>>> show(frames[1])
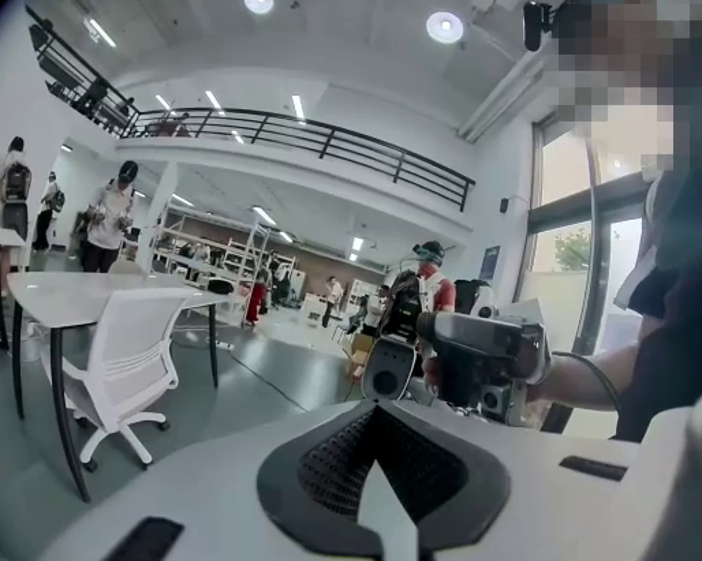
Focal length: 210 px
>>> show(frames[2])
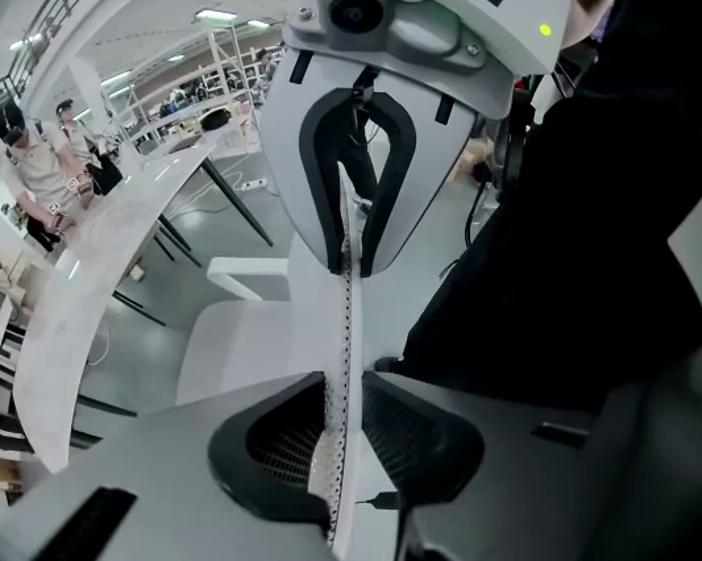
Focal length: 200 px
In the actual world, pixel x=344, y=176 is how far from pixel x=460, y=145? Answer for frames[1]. About 8.8 ft
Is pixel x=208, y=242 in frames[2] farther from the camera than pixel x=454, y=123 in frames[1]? No
